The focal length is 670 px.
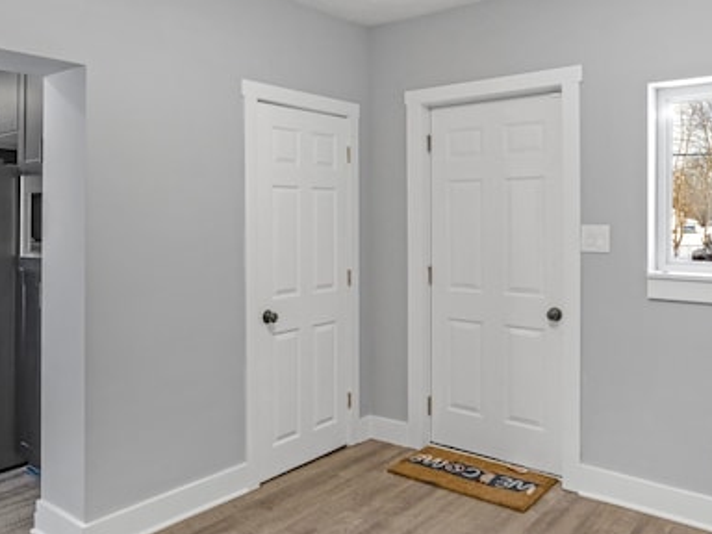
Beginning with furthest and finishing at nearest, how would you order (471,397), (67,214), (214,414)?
(471,397)
(214,414)
(67,214)

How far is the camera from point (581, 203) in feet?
11.2

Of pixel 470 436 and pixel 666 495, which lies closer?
pixel 666 495

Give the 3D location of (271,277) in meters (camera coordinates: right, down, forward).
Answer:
(-0.46, 0.05, 3.58)

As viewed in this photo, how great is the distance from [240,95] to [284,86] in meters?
0.34

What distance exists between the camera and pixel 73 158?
2.73 meters

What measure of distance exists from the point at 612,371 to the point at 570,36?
1.69 m

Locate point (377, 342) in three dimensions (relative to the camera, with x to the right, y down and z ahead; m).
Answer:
(0.13, 0.48, 4.27)

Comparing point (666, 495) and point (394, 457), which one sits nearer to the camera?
point (666, 495)

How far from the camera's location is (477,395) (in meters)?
3.95

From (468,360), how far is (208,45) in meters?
2.27

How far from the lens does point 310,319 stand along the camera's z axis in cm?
385

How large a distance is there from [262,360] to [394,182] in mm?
1385

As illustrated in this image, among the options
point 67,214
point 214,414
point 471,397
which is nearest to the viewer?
point 67,214

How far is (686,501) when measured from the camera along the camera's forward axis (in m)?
3.18

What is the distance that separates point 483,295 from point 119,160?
2.14 meters

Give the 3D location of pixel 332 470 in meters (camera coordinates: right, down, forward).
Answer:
(-0.14, 1.13, 3.77)

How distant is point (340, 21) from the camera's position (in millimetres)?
3960

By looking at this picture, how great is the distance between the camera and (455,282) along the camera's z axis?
3987mm

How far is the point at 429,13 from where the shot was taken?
389cm

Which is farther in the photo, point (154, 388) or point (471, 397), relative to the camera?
point (471, 397)

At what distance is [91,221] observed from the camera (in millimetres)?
2712

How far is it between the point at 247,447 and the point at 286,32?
222 cm
